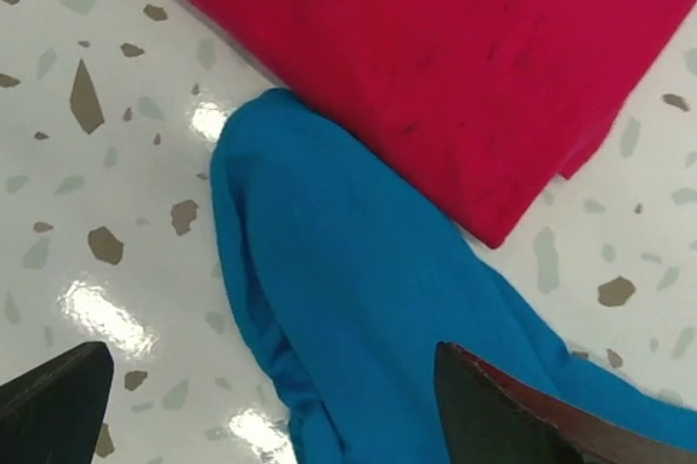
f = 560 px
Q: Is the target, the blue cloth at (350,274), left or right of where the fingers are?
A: Right.
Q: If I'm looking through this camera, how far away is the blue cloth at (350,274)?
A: Approx. 236mm.
